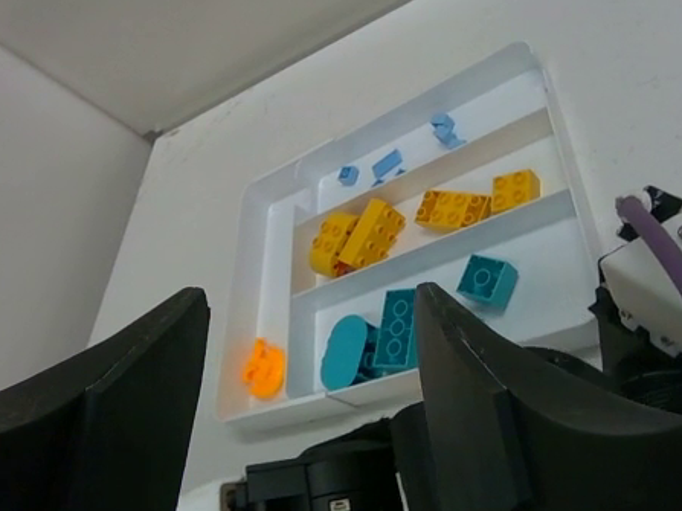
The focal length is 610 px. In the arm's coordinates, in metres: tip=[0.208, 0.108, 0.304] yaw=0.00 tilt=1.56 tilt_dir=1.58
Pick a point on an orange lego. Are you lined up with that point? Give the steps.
Orange lego: pixel (264, 366)
Going straight down, the gripper lands at: (670, 508)
Gap right in the picture ~ -0.307 m
Gap up in the picture ~ 0.171 m
Picture right, in the arm's axes = (cos(yaw), sin(yaw)) = (cos(0.00), sin(0.00)) = (1.000, 0.000)
Picture up, in the arm's axes = (-sin(yaw), cos(yaw)) = (0.000, 1.000)
Move = gap right * picture right + gap up * picture up = -0.307 * (1.000, 0.000) + 0.171 * (0.000, 1.000) = (-0.307, 0.171) m
Target = tip + move = (0.208, 0.108) + (-0.307, 0.171) = (-0.099, 0.279) m
Length of the move = sqrt((-0.307)**2 + 0.171**2) = 0.351 m
Lined up (within 0.02 m)? 0.351 >= 0.02, so no
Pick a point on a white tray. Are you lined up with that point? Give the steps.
White tray: pixel (499, 101)
Going straight down, the gripper lands at: (670, 508)
Gap right in the picture ~ -0.027 m
Gap up in the picture ~ 0.338 m
Picture right, in the arm's axes = (cos(yaw), sin(yaw)) = (cos(0.00), sin(0.00)) = (1.000, 0.000)
Picture up, in the arm's axes = (-sin(yaw), cos(yaw)) = (0.000, 1.000)
Move = gap right * picture right + gap up * picture up = -0.027 * (1.000, 0.000) + 0.338 * (0.000, 1.000) = (-0.027, 0.338) m
Target = tip + move = (0.208, 0.108) + (-0.027, 0.338) = (0.181, 0.446) m
Length of the move = sqrt((-0.027)**2 + 0.338**2) = 0.339 m
Lined up (within 0.02 m)? 0.339 >= 0.02, so no
